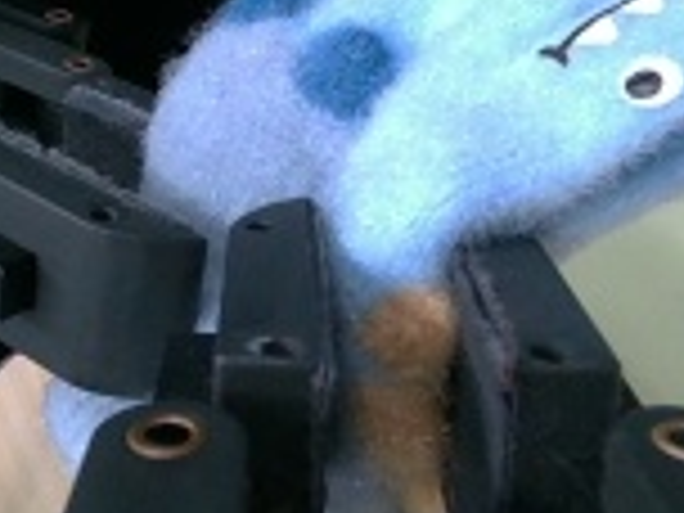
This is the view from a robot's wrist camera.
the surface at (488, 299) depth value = 8 centimetres.
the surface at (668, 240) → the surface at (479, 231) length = 21 centimetres.
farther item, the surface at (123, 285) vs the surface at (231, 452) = The surface at (123, 285).
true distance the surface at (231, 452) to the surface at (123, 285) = 5 centimetres.
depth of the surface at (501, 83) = 9 centimetres.
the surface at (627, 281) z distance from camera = 28 centimetres.
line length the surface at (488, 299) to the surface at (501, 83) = 2 centimetres.
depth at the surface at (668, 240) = 28 centimetres.
